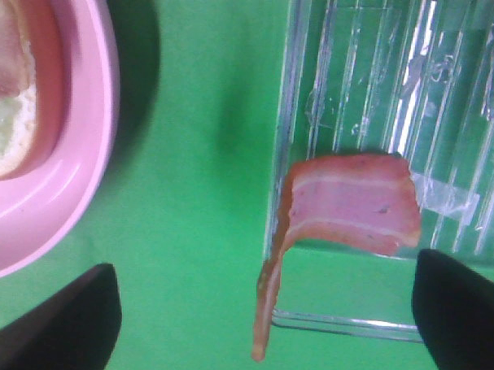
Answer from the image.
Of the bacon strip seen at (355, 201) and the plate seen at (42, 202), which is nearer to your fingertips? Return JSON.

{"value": "bacon strip"}

